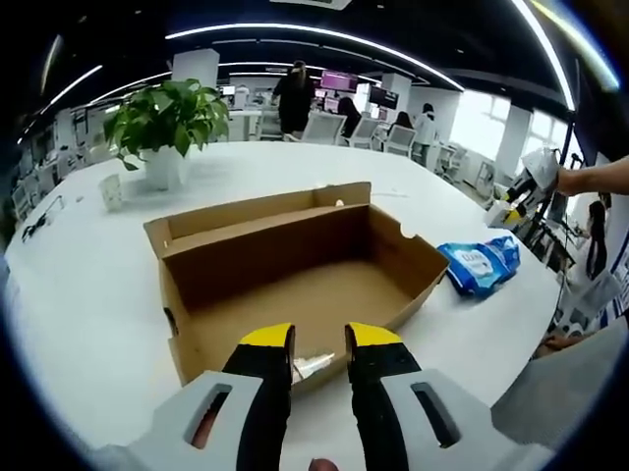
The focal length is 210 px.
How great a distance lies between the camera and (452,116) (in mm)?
4107

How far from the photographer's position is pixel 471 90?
3333 millimetres

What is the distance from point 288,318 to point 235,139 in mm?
3123

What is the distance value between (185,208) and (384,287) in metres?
0.43

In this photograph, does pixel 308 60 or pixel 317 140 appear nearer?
pixel 317 140

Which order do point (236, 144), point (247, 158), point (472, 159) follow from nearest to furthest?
point (247, 158)
point (236, 144)
point (472, 159)

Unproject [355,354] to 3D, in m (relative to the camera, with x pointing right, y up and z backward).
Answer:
(0.014, -0.051, -0.076)

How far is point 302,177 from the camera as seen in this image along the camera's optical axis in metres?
0.60

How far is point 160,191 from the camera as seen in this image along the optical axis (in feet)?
1.42

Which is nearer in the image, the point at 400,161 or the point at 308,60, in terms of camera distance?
the point at 400,161

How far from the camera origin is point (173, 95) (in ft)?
0.93

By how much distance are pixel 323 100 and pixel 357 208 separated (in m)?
3.53

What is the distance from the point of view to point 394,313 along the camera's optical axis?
9.93 inches

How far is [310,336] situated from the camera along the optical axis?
21.4cm

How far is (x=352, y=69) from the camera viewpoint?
5.07 meters

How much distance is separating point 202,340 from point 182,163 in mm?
473

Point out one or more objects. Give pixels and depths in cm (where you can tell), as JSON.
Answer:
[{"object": "open shoe box", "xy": [295, 285], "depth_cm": 27.3}, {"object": "wipes pack", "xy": [482, 263], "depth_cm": 31.4}, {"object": "table", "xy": [88, 294]}, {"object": "potted plant", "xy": [167, 128], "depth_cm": 32.1}]

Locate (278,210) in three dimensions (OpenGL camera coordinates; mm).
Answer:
(-84, 45, -394)
